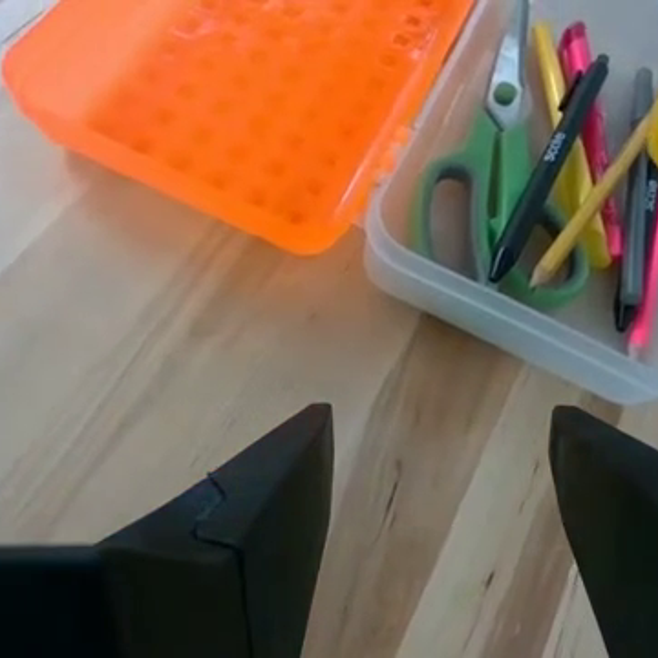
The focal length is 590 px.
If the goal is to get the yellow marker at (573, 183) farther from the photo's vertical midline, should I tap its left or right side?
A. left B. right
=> A. left
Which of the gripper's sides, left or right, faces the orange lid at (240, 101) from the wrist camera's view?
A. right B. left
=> B. left
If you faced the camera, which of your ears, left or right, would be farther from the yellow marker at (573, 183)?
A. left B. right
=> B. right
